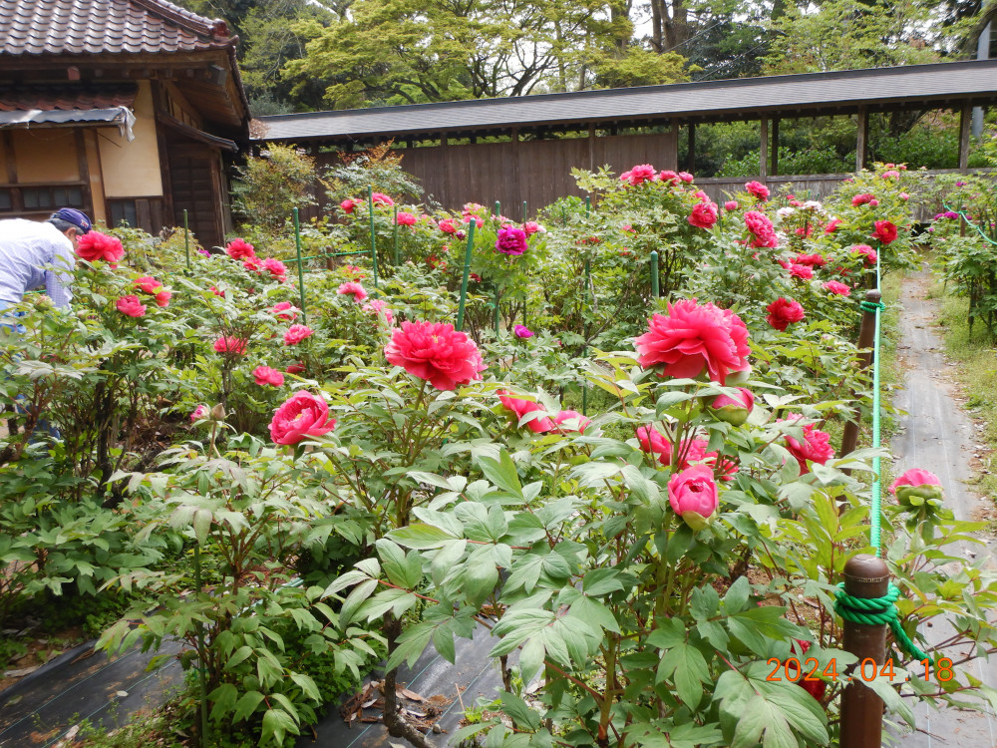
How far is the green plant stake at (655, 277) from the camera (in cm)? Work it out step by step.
Edge pixels: (654, 250), (655, 298)
Physical size ≈ 19.6 cm
Size in the image = √((655 - 654)² + (298 - 250)²) = 48 px
Focal length ≈ 690 px
Distance from the camera = focal length × physical size / size in the image = 690 × 19.6 / 48 = 281.8 cm
